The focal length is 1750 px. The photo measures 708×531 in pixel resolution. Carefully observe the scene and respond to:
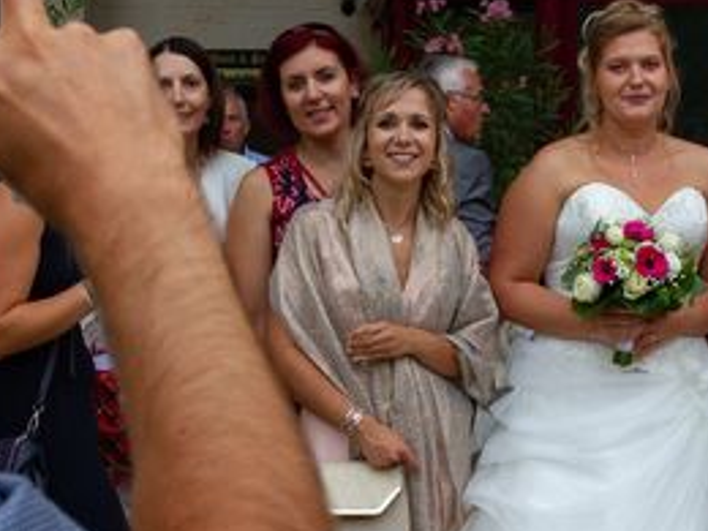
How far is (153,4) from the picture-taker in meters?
13.5

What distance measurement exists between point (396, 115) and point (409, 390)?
0.81 metres

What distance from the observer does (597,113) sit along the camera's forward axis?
555 cm

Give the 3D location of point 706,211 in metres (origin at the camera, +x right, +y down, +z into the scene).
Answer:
(1.08, -0.17, 5.35)

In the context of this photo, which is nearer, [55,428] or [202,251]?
[202,251]

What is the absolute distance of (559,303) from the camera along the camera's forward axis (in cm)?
524

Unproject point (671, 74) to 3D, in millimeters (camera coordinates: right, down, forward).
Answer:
(999, -600, 5504)

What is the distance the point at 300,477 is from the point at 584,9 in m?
9.99

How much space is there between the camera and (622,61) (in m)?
5.44

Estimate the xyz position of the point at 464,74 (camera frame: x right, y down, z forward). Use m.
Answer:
(0.50, -0.86, 7.90)

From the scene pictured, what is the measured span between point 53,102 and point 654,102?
4.43 meters

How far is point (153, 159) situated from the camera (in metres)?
1.17

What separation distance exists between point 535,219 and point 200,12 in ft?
28.1

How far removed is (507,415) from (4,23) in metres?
4.09

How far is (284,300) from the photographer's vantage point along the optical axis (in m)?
5.02

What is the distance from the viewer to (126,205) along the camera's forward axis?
3.75 feet

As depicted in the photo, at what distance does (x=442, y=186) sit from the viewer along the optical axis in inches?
205

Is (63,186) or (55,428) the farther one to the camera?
(55,428)

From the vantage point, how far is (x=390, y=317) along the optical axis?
5010mm

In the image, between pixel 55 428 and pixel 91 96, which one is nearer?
pixel 91 96

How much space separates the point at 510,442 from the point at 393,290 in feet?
1.89
